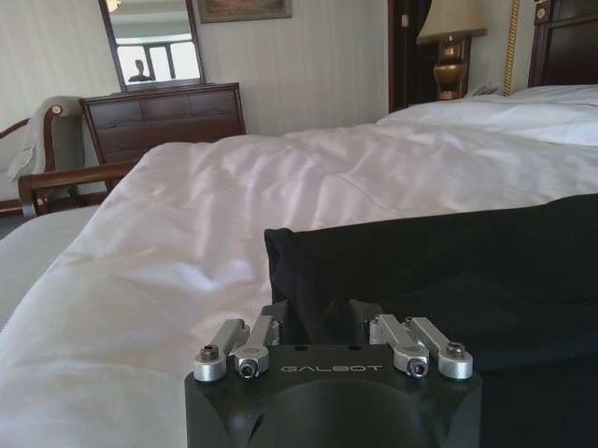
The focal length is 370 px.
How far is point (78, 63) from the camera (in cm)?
297.8
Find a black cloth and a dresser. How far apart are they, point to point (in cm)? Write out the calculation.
Black cloth: at (503, 279), depth ≈ 35.0 cm
Dresser: at (129, 123), depth ≈ 278.5 cm
Offset in the image plane ≈ 171.8 cm
Depth offset = 278.5 - 35.0 = 243.5 cm
Total distance = √(offset in the image plane² + depth offset²) = √(171.8² + 243.5²) = 298.0 cm
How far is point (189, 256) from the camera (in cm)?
44.8
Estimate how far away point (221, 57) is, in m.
3.264
